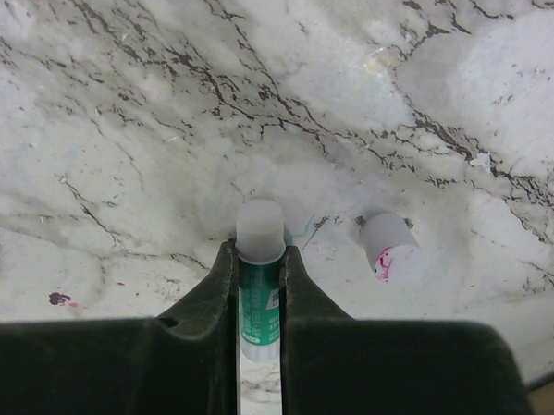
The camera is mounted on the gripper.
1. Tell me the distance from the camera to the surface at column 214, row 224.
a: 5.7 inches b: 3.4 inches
a
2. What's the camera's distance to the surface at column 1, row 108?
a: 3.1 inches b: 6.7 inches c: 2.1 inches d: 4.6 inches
d
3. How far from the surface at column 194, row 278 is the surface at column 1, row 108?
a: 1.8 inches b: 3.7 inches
b
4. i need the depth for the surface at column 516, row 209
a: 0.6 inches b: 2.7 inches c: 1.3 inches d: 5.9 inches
d
